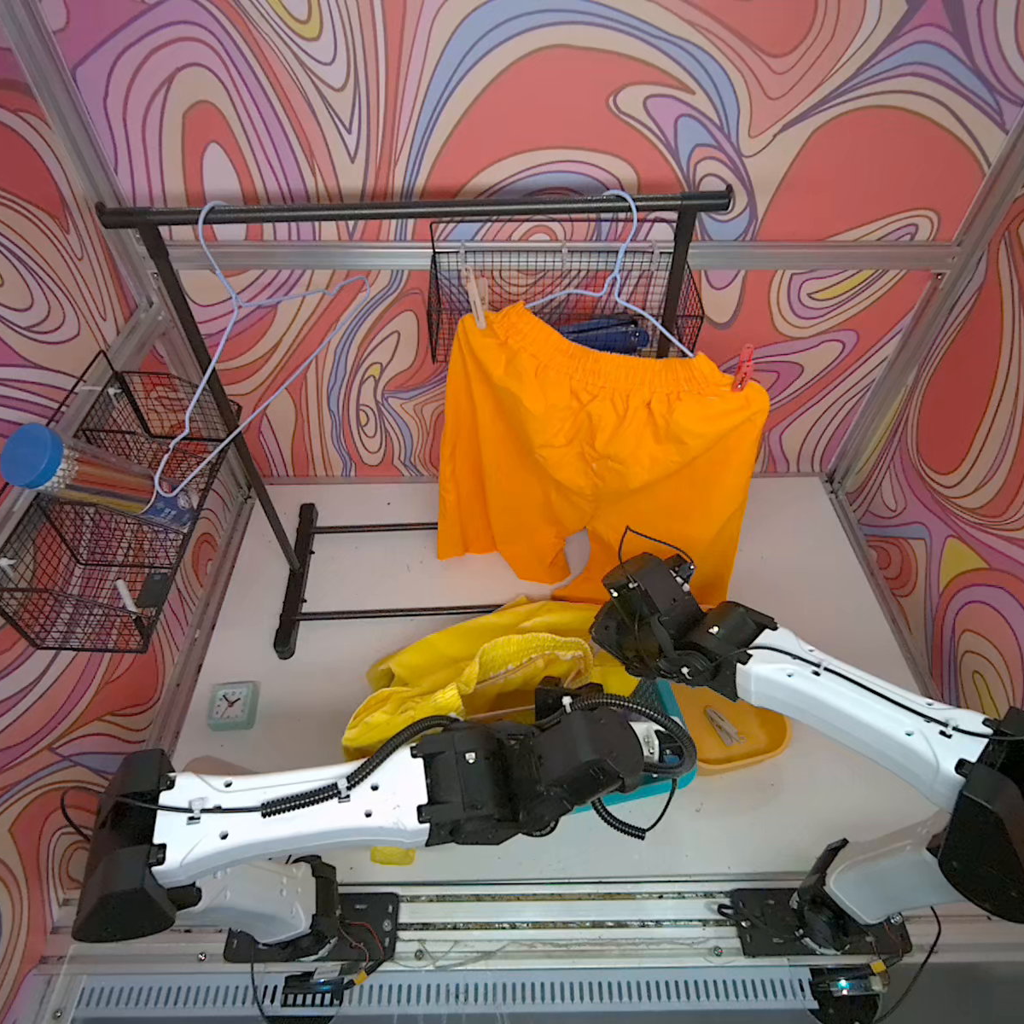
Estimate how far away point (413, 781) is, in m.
0.457
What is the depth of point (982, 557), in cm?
89.0
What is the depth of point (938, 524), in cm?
98.0
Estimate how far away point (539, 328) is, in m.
0.757
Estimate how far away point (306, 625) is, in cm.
102.0
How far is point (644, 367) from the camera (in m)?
0.725
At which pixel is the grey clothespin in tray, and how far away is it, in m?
(729, 733), 0.874 m
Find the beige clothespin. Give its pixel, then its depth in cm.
(480, 293), 76.6 cm
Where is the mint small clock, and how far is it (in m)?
(236, 704), 0.909 m
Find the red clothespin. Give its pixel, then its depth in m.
(749, 360), 1.051 m
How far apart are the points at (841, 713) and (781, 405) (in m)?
0.782
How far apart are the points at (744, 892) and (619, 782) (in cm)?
44.5
